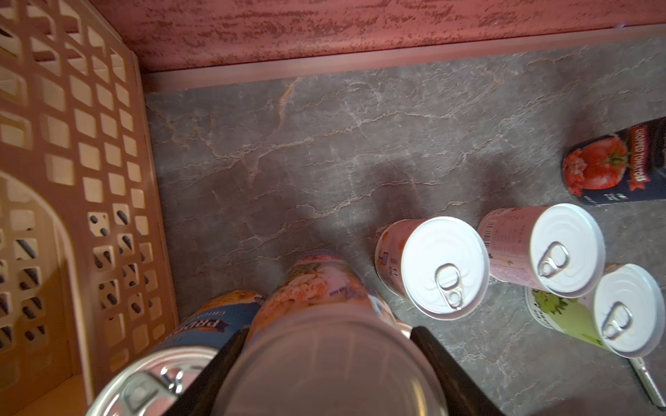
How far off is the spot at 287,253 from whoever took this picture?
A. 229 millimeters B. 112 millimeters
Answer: A.
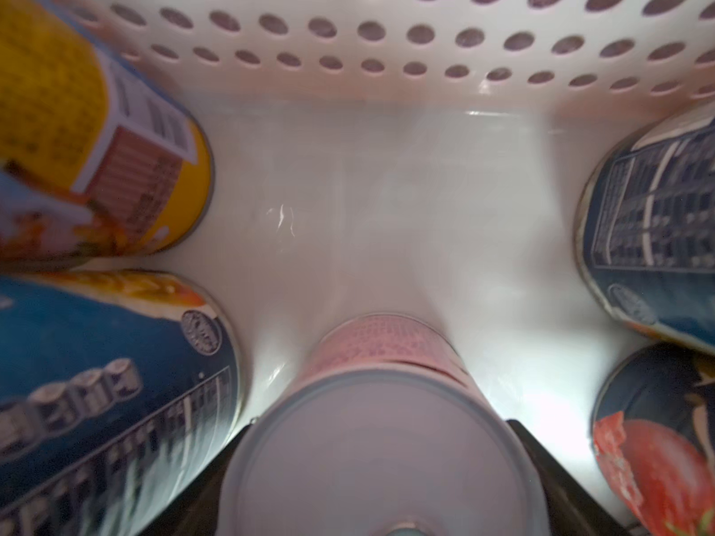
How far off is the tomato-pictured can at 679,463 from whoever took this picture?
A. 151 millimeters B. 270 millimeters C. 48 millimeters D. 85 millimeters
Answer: D.
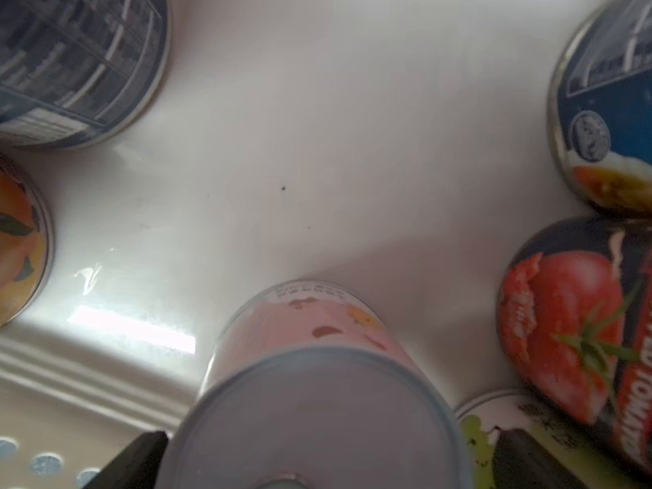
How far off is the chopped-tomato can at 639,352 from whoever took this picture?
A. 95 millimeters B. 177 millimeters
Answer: A.
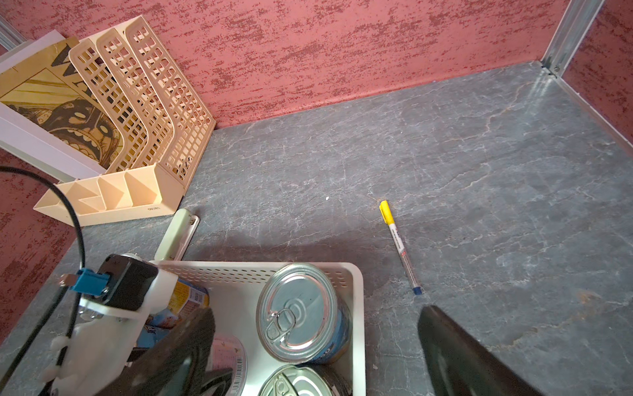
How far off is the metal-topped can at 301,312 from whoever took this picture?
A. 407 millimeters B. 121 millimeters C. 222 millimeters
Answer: C.
